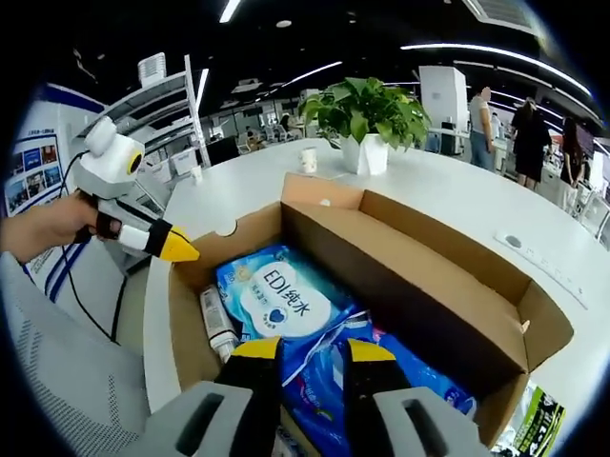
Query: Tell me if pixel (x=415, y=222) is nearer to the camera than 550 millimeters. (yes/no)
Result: yes
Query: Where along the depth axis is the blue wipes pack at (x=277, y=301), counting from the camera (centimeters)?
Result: That's 19.3 centimeters.
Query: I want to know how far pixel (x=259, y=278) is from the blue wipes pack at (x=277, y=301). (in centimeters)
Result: Close to 4.5 centimeters.
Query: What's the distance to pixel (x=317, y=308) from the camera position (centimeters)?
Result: Depth: 17.8 centimeters.
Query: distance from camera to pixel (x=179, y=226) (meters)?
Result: The camera is 0.476 meters from pixel (x=179, y=226).
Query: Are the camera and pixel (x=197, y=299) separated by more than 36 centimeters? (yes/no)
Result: no
